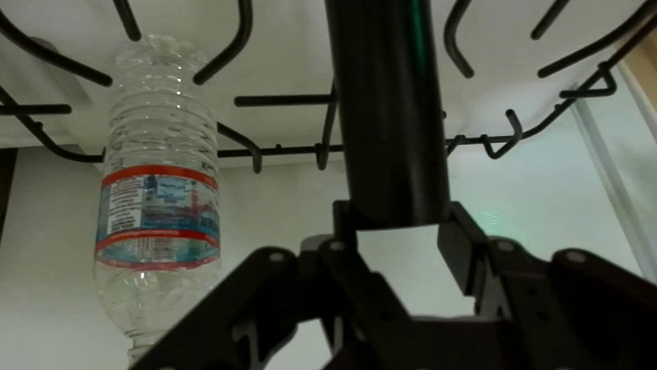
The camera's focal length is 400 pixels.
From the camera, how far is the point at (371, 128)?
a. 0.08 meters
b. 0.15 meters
b. 0.15 meters
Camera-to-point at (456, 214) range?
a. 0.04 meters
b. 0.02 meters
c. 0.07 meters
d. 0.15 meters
d. 0.15 meters
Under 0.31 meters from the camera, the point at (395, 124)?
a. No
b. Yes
b. Yes
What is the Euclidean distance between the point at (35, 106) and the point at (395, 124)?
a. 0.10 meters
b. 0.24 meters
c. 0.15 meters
b. 0.24 meters
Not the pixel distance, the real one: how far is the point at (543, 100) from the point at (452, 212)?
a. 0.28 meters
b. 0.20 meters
a. 0.28 meters
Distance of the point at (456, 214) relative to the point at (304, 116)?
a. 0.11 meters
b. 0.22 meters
b. 0.22 meters
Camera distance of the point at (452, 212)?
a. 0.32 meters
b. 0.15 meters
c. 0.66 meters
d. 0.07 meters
b. 0.15 meters
